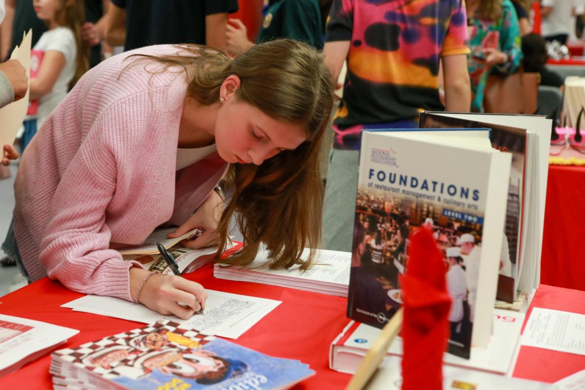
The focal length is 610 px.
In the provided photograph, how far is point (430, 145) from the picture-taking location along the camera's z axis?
0.82 metres

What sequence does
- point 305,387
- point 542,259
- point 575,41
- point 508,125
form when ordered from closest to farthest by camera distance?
point 305,387, point 508,125, point 542,259, point 575,41

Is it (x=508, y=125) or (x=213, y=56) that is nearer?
(x=508, y=125)

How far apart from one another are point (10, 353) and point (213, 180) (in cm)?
72

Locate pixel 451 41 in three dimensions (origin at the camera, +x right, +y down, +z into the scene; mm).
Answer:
(544, -524, 2094)

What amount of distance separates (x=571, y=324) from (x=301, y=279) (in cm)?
48

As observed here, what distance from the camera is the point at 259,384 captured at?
0.75 metres

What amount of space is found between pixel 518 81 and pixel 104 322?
2868 mm

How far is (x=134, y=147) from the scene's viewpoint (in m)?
1.13

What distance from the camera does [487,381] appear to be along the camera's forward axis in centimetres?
74

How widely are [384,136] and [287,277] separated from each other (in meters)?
0.42

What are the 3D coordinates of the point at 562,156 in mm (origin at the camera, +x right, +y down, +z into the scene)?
(921, -132, 2090)

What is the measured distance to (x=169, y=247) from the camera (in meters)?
1.31

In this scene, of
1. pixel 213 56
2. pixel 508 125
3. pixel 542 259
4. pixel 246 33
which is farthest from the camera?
pixel 246 33

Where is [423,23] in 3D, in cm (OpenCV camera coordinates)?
(43, -57, 201)

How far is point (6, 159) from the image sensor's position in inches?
50.8

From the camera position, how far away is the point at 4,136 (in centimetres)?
125

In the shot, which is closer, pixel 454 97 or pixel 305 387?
pixel 305 387

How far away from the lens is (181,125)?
129 cm

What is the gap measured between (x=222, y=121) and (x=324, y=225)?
48.0 inches

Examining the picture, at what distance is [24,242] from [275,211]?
559 millimetres

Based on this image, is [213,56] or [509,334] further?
[213,56]

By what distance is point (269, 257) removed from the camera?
1.30m
